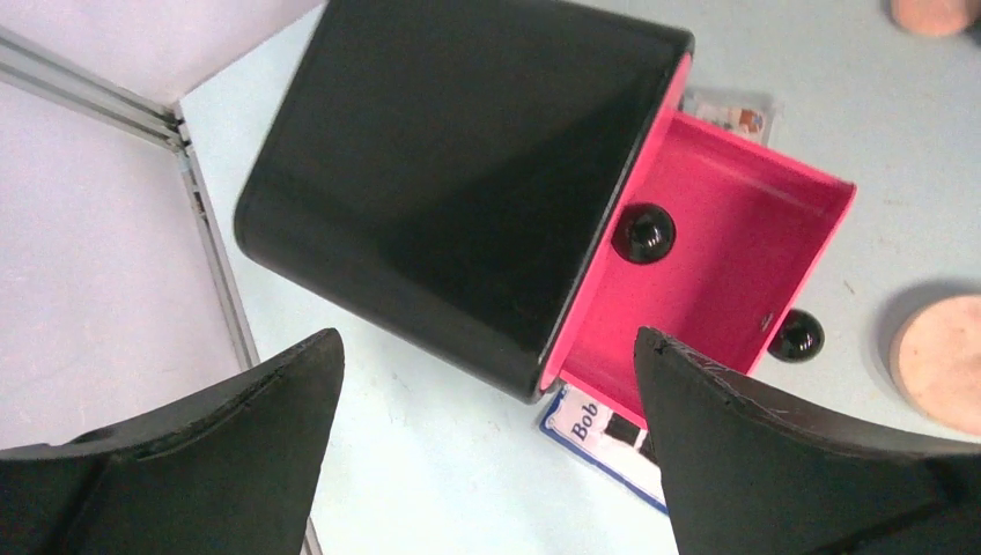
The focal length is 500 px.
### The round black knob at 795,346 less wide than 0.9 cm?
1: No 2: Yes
1

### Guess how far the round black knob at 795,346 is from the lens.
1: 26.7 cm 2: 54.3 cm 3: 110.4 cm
1

